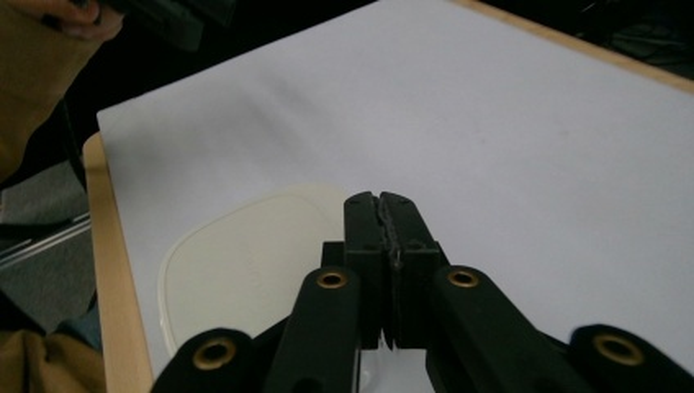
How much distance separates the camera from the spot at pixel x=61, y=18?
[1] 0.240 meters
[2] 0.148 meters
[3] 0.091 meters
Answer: [1] 0.240 meters
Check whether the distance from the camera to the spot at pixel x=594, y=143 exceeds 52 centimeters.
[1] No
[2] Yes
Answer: [1] No
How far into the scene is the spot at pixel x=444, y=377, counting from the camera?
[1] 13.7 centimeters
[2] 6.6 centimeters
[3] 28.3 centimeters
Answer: [2] 6.6 centimeters
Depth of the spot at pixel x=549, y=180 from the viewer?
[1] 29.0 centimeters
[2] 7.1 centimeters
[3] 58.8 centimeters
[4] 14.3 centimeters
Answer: [1] 29.0 centimeters
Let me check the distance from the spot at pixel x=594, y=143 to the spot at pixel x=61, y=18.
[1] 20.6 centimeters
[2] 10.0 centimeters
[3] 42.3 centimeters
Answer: [3] 42.3 centimeters
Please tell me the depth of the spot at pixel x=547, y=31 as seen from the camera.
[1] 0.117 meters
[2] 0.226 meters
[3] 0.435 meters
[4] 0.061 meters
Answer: [3] 0.435 meters
